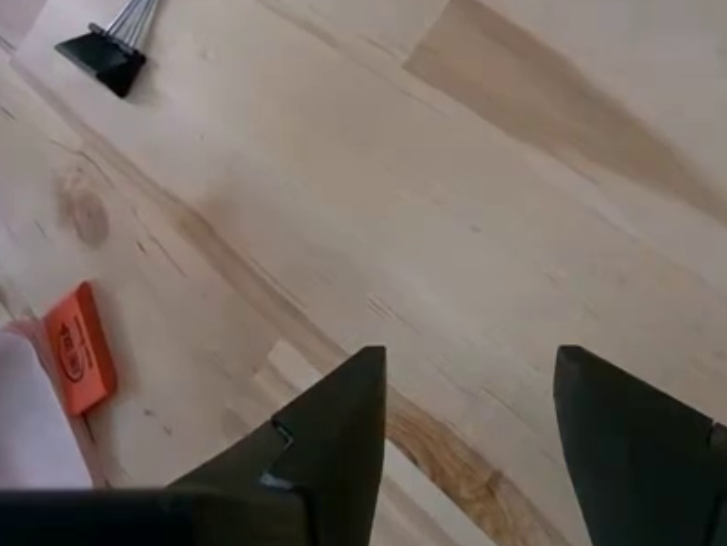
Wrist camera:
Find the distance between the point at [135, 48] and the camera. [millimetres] Maybe 257 millimetres.
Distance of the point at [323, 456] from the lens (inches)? Roughly 2.6 inches.
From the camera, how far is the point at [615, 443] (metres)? Roughly 0.076 metres from the viewpoint.
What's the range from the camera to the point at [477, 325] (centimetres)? 16.9 centimetres, roughly.
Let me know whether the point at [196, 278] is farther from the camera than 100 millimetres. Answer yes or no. yes
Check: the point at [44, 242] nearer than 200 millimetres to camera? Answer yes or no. no
